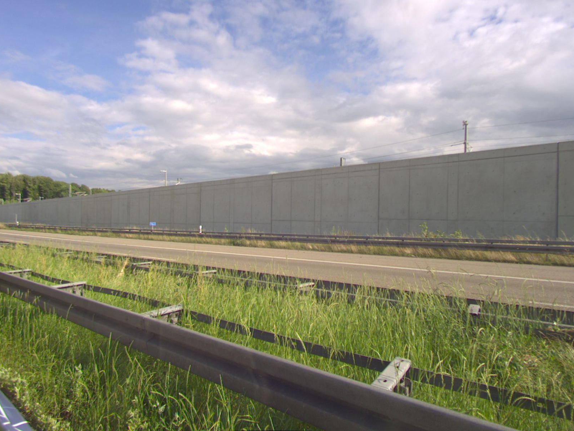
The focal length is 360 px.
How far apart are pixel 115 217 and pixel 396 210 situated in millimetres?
39882

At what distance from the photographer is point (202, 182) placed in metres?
37.7

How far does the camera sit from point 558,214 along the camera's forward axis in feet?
64.1

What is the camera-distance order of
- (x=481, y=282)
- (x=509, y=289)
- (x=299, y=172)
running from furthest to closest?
1. (x=299, y=172)
2. (x=481, y=282)
3. (x=509, y=289)

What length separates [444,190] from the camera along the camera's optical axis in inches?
905

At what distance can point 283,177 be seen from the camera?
30.9m

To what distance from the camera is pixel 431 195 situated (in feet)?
77.0

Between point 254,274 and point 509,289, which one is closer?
point 509,289

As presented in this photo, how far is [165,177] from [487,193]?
227ft

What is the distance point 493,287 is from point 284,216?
22559mm

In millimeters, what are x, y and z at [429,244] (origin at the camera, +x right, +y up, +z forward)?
(6905, -1346, 17632)

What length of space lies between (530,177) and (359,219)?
10559mm

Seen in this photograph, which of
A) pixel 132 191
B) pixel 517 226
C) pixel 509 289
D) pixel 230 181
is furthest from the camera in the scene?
pixel 132 191

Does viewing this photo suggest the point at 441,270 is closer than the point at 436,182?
Yes

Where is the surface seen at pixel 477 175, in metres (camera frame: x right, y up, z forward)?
(11.40, 2.30, 21.84)

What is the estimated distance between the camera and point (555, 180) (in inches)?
772

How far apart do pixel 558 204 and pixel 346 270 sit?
14.7m

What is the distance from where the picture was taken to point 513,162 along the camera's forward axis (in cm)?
2075

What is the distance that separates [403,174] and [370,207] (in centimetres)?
320

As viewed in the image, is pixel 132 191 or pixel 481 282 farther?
pixel 132 191

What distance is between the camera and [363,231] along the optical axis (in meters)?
26.3

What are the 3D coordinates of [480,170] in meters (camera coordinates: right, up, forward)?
(11.53, 2.61, 21.77)

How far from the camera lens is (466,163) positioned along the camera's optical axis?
22244mm
